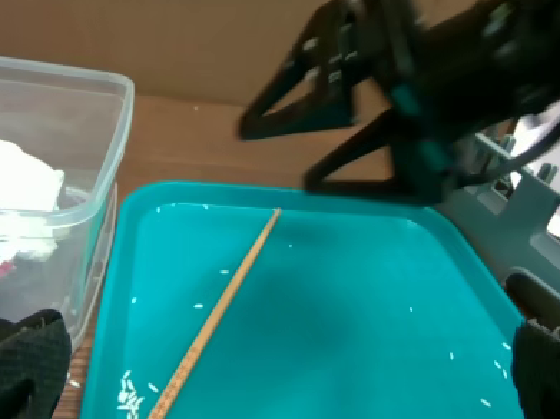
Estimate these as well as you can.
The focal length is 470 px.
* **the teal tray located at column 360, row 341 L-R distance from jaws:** 2 inches to the right.
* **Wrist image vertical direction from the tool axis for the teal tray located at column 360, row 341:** Down.
